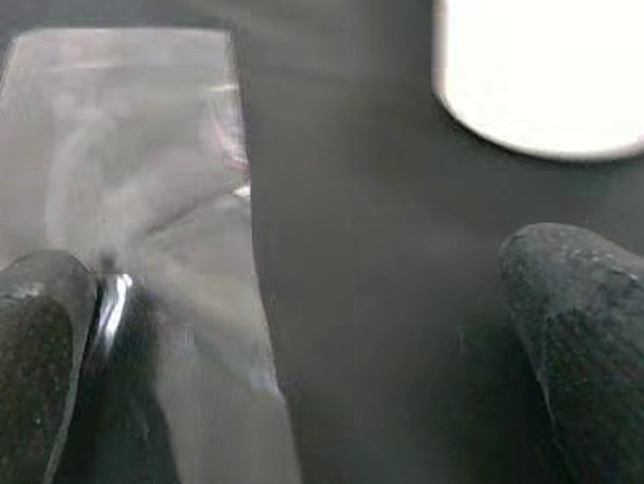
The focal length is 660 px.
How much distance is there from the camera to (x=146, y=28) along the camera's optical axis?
5.93 inches

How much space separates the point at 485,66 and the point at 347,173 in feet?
0.13

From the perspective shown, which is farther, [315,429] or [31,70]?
[31,70]

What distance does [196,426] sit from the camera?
3.69 inches

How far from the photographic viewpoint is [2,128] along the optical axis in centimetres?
13.0

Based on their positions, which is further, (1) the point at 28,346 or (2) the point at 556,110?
(2) the point at 556,110

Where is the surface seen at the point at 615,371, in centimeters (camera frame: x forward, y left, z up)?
(7.4, -3.1, -1.4)

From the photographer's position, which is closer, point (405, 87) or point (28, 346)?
point (28, 346)

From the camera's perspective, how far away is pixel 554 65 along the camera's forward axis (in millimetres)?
129

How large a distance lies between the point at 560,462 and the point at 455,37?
94mm

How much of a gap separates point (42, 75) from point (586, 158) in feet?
0.37

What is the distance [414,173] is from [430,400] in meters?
0.04

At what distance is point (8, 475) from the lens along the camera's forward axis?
0.07 metres

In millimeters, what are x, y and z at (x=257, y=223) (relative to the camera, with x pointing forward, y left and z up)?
(117, 12, 3)

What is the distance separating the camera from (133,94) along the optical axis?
137 millimetres

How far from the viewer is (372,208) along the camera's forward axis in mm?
119

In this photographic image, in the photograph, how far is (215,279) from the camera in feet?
0.35

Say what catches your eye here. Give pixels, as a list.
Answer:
- clear bag (121, 179)
